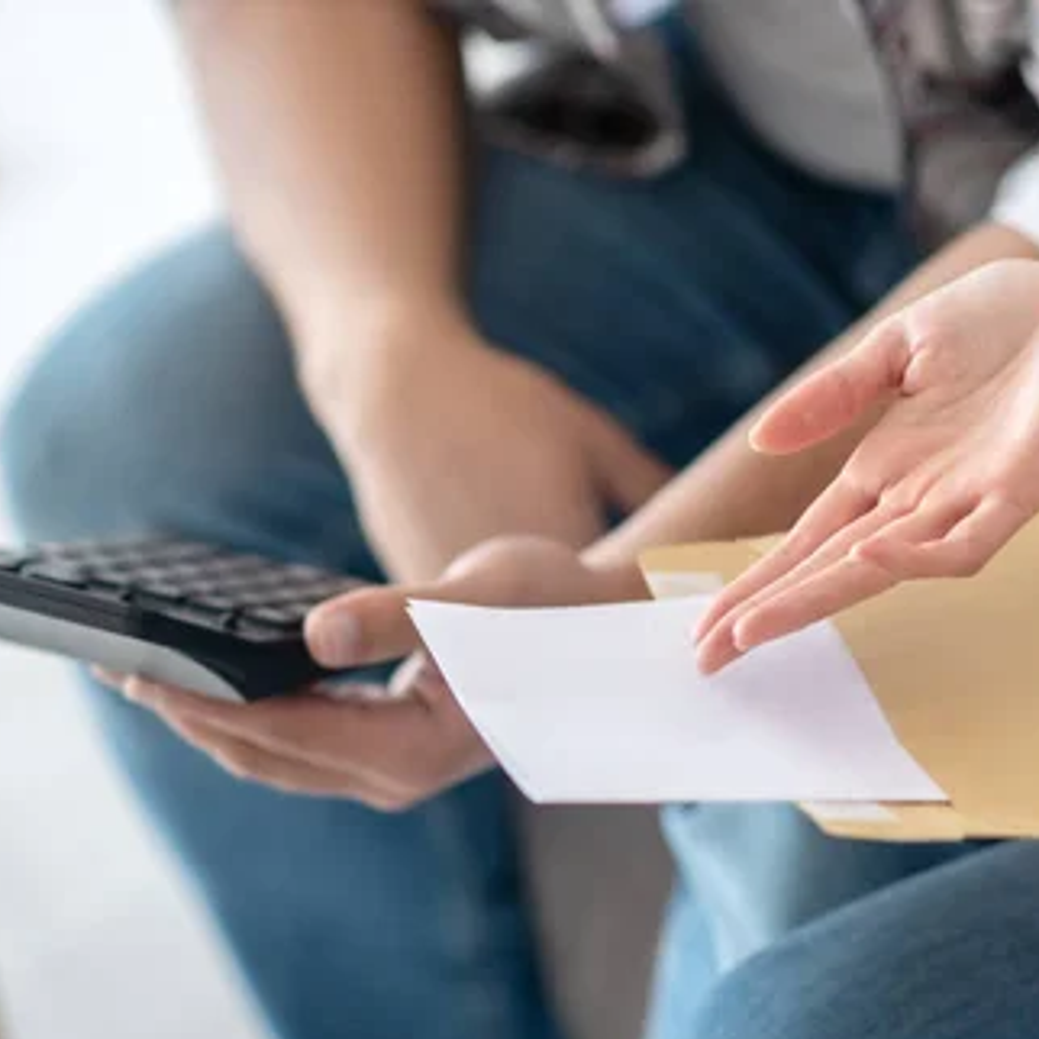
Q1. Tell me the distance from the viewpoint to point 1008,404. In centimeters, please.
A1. 100

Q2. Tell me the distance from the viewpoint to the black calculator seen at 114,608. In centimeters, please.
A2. 103

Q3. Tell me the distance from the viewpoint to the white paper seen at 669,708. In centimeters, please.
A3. 100

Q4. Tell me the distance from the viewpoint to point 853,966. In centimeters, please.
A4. 109

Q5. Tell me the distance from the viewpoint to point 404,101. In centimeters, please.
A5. 138

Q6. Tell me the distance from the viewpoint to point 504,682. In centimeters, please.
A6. 100

